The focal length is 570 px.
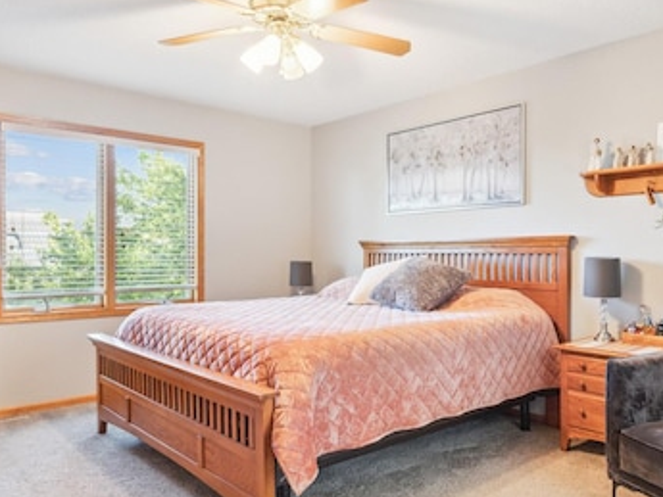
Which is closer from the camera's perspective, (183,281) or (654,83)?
(654,83)

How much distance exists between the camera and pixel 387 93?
15.7ft

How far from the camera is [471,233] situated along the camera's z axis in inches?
174

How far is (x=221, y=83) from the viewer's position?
4.69 meters

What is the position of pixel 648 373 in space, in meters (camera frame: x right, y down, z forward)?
(1.42, 0.56, 2.35)

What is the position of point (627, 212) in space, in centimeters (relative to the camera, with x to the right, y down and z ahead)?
(187, -23, 336)

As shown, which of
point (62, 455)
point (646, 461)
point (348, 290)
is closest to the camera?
point (646, 461)

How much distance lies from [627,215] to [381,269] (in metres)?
1.78

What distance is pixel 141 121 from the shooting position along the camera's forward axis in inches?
202

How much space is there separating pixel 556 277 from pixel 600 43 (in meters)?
1.55

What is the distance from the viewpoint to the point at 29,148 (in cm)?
474

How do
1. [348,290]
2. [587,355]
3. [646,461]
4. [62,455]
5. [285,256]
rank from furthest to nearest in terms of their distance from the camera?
[285,256], [348,290], [62,455], [587,355], [646,461]

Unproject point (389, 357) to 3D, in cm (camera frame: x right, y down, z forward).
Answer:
(29, 52, 270)

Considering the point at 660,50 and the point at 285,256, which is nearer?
the point at 660,50

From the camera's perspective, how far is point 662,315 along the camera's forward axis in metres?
3.17

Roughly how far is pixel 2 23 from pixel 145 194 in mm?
1749

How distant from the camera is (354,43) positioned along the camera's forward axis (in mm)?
2947

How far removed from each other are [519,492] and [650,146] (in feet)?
7.08

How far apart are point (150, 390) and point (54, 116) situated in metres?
2.54

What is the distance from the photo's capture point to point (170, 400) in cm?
310

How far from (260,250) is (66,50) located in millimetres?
2361

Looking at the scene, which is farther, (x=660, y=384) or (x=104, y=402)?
(x=104, y=402)

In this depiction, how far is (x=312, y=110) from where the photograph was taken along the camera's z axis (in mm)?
5433
